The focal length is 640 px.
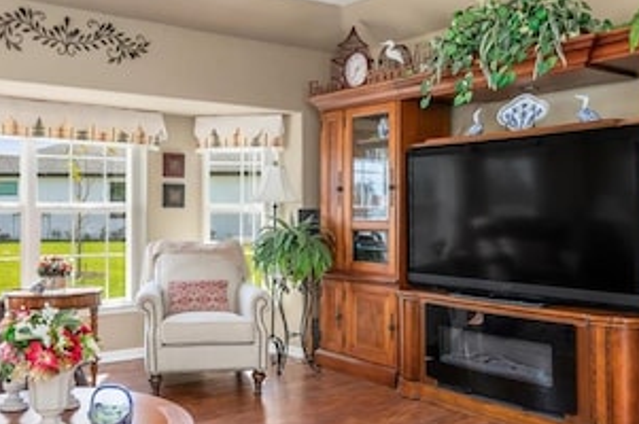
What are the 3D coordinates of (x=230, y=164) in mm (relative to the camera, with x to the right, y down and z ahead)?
(-851, -446, 5885)

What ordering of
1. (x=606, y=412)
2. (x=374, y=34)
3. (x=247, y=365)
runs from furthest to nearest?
(x=374, y=34) → (x=247, y=365) → (x=606, y=412)

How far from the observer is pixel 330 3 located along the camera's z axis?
5.09 meters

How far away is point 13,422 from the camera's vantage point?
227 centimetres

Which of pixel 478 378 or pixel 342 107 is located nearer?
pixel 478 378

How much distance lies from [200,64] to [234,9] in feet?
1.65

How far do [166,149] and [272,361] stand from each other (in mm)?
2083

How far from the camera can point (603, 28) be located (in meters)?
3.83

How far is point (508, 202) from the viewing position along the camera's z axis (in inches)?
168

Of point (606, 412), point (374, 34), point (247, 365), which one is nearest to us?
point (606, 412)

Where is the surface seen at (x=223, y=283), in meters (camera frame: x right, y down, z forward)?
(-0.76, 0.55, 4.90)

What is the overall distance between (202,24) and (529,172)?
2547 millimetres

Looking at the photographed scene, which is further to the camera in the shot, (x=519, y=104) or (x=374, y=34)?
(x=374, y=34)

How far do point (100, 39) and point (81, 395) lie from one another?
8.87ft

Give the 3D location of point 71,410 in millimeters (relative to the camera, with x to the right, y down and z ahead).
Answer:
(-969, 774, 2371)

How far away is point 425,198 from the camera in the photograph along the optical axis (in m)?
4.75

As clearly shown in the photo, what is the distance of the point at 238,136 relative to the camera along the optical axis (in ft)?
18.4

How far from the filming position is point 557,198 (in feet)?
13.3

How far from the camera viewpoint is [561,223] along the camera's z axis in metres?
4.03

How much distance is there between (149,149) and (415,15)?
2432mm

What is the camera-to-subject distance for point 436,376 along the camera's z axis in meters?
4.50

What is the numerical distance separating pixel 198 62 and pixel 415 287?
93.0 inches

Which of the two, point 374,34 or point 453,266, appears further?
point 374,34
